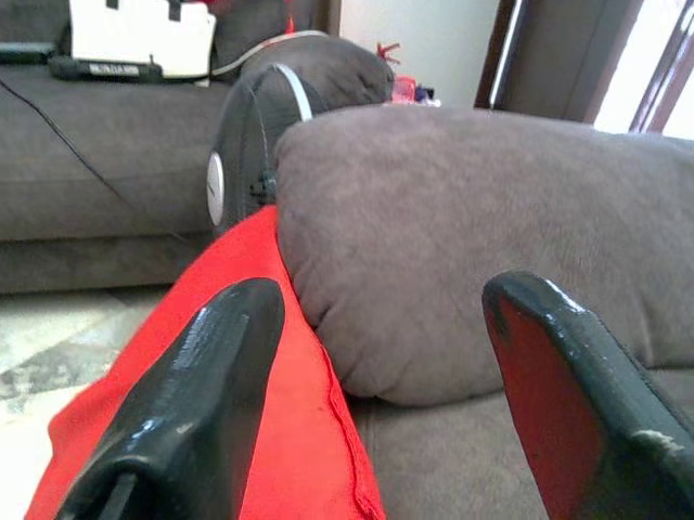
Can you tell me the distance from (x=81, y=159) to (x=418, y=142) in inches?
26.10

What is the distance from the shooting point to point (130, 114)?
78.5 centimetres

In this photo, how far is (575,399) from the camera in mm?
65

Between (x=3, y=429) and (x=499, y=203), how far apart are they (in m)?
0.826

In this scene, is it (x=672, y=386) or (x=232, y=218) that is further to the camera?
(x=232, y=218)

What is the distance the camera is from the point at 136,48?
95.7 cm

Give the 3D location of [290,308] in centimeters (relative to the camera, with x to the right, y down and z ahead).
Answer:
(-3.5, 3.3, 27.2)

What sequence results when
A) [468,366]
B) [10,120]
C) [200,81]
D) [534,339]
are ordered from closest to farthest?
[534,339] < [468,366] < [10,120] < [200,81]

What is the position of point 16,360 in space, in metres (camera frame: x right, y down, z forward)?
(-0.618, 0.196, 0.813)

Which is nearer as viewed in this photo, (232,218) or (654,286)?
(654,286)

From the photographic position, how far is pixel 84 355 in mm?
837

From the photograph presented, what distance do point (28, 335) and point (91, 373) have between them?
0.608ft

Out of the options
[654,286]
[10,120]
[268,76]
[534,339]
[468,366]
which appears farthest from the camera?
[10,120]

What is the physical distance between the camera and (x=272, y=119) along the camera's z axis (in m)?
0.545

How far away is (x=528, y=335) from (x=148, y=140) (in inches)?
32.08

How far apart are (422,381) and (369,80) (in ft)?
2.160

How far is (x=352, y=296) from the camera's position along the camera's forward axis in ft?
0.857

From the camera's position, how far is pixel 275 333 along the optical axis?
98 mm

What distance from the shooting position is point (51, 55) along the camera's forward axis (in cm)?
91.2

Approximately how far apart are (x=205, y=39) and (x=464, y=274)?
3.209ft

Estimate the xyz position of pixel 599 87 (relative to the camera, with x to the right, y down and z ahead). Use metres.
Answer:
(0.626, -0.418, 1.072)

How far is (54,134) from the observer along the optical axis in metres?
0.735

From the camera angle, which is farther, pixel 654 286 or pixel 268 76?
pixel 268 76
